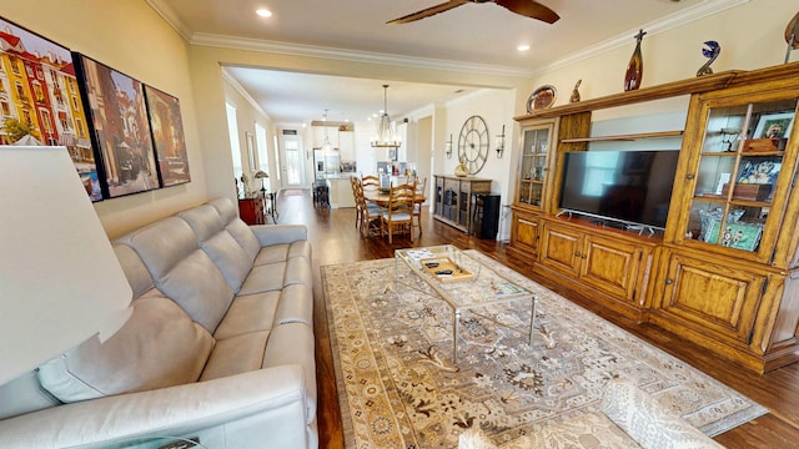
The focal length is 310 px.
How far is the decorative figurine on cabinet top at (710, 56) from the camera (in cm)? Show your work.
Edges: (713, 40), (705, 75)
Actual span ≈ 26.1 cm
Span in pixels = √((713 − 705)² + (75 − 40)²) = 36 px
Distance = focal length × actual span / span in pixels = 310 × 26.1 / 36 = 224.8 cm
